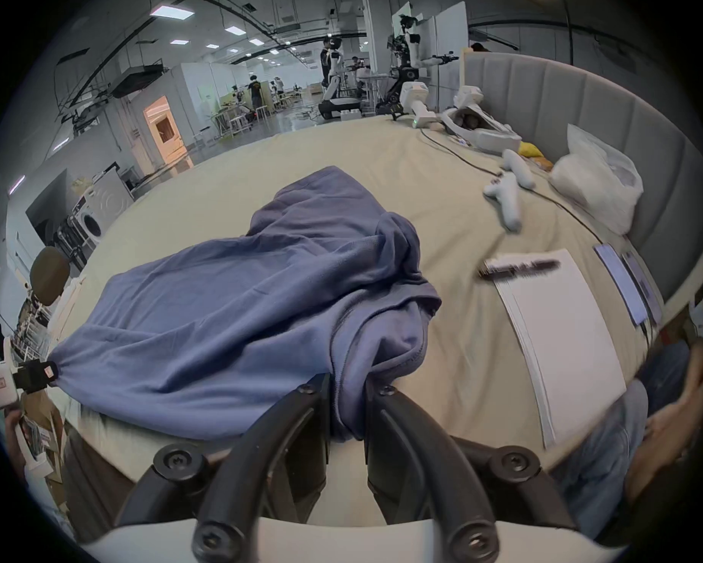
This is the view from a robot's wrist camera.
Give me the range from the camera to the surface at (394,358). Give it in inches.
I'd estimate 4.5 inches.
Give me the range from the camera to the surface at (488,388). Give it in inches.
I'd estimate 5.3 inches.
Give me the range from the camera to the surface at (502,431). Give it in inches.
I'd estimate 4.3 inches.
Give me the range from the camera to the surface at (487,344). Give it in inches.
I'd estimate 6.2 inches.
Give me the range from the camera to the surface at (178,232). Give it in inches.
I'd estimate 13.6 inches.
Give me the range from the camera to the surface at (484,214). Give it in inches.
I'd estimate 10.5 inches.
